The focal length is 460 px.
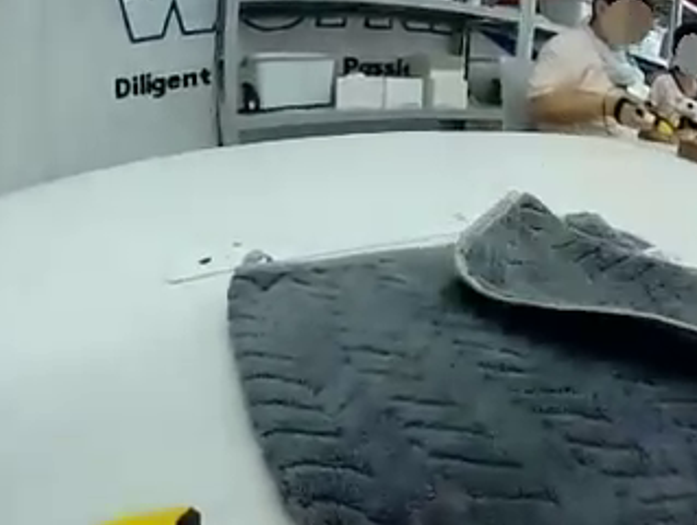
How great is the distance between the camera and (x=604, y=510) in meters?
0.12

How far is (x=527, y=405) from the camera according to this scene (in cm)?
17.4

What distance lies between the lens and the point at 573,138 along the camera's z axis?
1.10 m

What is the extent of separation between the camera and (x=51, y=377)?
0.22 metres

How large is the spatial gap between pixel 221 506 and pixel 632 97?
1.44 m

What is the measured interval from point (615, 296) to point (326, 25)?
102.56 inches

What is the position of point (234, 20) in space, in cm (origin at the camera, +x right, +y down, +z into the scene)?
(-50.3, -97.8, 167.2)

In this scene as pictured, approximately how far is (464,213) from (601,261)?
7.41 inches

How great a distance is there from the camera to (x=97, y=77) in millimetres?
2044

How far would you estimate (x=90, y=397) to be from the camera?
0.661 feet

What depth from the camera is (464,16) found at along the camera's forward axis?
7.890 feet

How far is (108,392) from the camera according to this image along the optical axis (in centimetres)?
20.4

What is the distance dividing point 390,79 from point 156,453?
2388 mm

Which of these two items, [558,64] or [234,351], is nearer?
[234,351]

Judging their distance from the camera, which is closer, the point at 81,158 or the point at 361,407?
the point at 361,407

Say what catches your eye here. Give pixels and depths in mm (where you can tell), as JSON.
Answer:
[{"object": "grey towel", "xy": [547, 442], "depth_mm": 154}, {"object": "white table", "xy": [20, 331]}]

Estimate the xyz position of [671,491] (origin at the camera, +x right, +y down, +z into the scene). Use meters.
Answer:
(0.113, 0.081, 0.120)

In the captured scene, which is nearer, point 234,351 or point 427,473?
point 427,473
